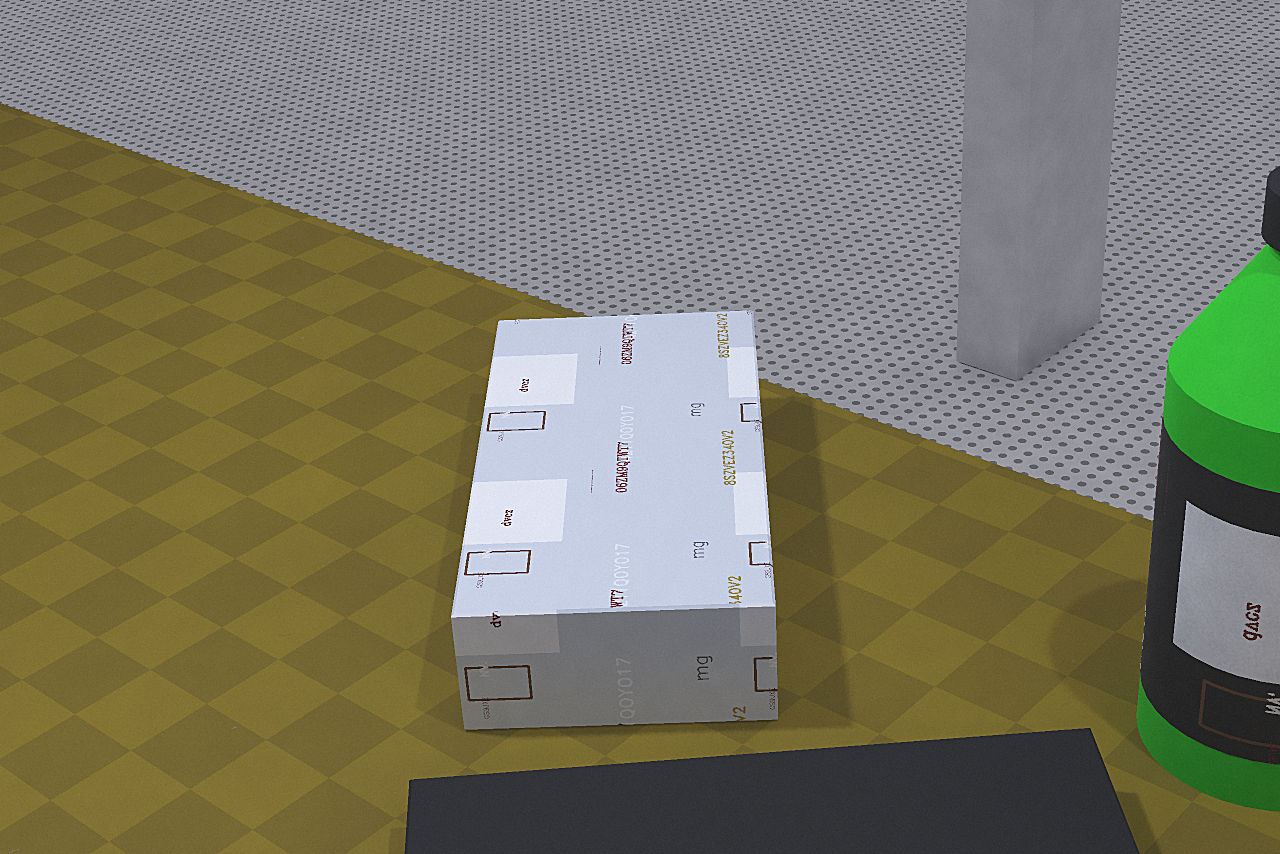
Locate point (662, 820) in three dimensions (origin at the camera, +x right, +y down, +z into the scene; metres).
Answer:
(0.005, 0.095, 0.493)

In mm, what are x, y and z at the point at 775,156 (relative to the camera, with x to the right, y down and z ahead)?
(200, -399, 3022)

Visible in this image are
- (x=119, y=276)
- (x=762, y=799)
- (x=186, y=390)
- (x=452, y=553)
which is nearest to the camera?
(x=762, y=799)

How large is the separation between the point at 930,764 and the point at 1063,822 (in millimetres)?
37

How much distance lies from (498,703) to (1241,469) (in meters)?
0.205

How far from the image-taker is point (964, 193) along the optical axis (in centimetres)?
233.2

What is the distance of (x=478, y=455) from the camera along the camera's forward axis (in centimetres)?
61.1

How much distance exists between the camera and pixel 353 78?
3402 millimetres

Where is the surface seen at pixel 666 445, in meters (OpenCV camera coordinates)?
(0.008, 0.006, 0.610)

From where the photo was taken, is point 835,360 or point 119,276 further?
point 835,360

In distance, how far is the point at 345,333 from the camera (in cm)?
77.0

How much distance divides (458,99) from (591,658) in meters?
2.822

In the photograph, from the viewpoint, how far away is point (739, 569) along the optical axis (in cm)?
55.1

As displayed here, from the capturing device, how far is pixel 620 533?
569 millimetres

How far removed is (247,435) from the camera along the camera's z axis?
0.707 meters

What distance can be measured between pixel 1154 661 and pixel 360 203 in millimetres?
2514

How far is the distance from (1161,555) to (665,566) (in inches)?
5.15

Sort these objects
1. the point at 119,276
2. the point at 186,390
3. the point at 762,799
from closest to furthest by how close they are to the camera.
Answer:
1. the point at 762,799
2. the point at 186,390
3. the point at 119,276

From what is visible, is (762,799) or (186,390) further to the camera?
(186,390)

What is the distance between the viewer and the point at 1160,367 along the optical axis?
2.412 metres

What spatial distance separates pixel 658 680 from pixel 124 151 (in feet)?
1.639

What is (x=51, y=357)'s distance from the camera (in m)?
0.766

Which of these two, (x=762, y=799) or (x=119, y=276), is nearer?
(x=762, y=799)
